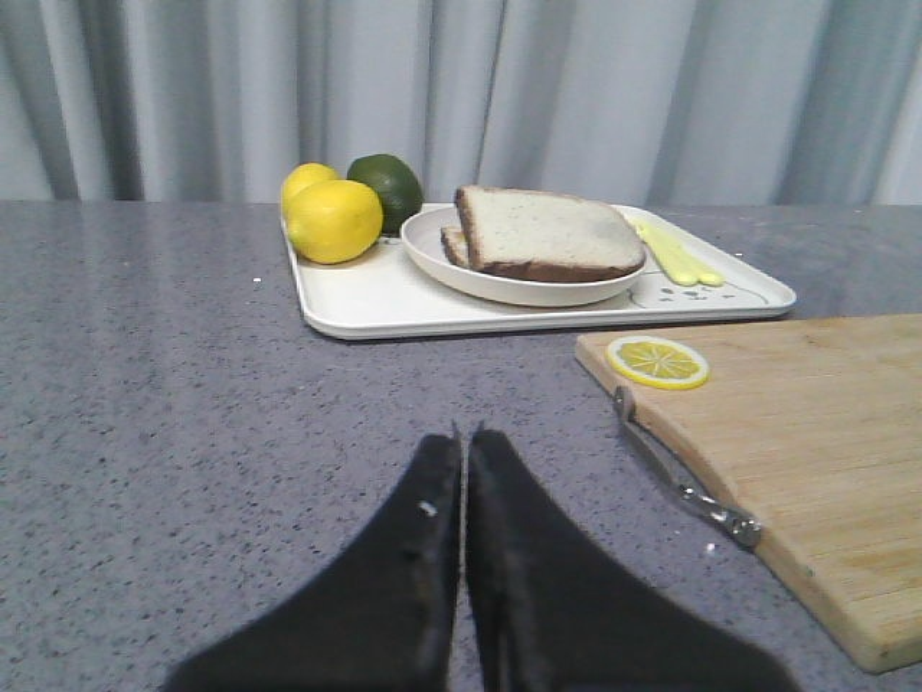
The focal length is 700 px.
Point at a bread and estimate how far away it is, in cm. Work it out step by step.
Pixel: (523, 234)
Edge pixels: (462, 229), (642, 245)
Size in pixels = √((642 - 462)² + (245 - 229)²) = 181 px
Physical size ≈ 13.8 cm
Distance from the camera = focal length · physical size / size in pixels = 700 · 13.8 / 181 = 53.4 cm
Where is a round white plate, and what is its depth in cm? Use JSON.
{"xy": [421, 231], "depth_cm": 58.9}
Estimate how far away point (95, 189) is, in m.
0.676
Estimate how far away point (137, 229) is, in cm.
59.6
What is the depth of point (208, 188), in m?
0.732
